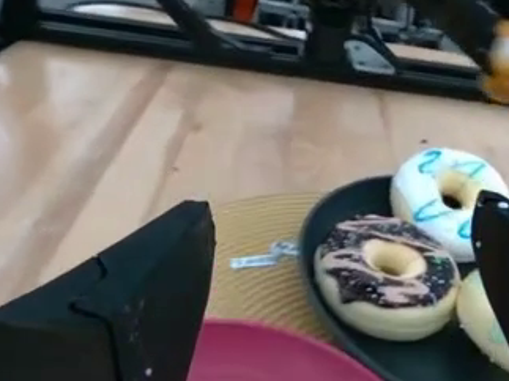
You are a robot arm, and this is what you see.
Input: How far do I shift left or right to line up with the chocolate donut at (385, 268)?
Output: 40 mm to the right.
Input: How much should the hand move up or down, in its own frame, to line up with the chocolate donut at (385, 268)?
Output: 125 mm down.
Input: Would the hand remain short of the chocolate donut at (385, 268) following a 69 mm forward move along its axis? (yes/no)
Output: Yes.
